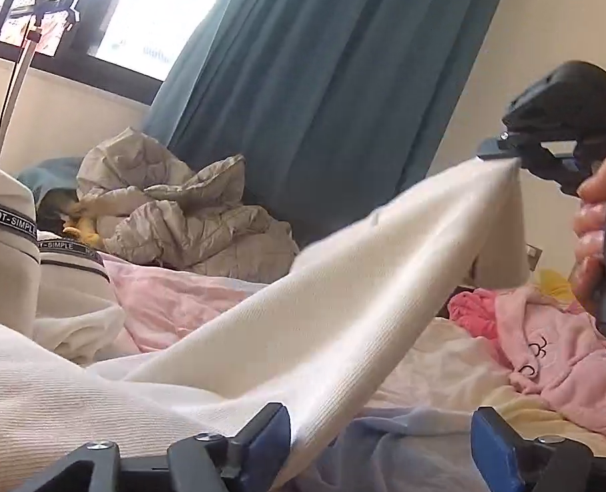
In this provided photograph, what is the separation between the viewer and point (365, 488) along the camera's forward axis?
327 millimetres

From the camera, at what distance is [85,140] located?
159.2 cm

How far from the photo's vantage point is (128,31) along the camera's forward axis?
1.68m

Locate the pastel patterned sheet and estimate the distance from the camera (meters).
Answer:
(425, 478), 0.366 meters

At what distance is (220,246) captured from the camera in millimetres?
1325

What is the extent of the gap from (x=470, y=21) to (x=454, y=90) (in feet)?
1.17

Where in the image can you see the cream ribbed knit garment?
(318, 311)

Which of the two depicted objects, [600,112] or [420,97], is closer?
[600,112]

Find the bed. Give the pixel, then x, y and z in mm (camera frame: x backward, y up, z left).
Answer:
[438,378], at (-690, -192, -195)

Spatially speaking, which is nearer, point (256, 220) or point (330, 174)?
point (256, 220)

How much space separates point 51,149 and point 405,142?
145.9 cm

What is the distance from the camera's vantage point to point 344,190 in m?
2.10

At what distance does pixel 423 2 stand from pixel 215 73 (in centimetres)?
98.2

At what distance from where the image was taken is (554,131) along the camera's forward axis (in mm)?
240

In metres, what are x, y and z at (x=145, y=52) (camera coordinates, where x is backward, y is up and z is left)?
(-1.731, 0.732, 0.611)

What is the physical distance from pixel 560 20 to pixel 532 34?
149 millimetres

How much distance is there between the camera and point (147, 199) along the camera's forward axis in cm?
129.3

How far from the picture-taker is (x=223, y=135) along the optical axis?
1751 mm

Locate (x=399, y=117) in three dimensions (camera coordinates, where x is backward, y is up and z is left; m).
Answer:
(-2.111, 0.568, -0.406)

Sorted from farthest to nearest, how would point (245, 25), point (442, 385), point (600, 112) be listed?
point (245, 25) → point (442, 385) → point (600, 112)
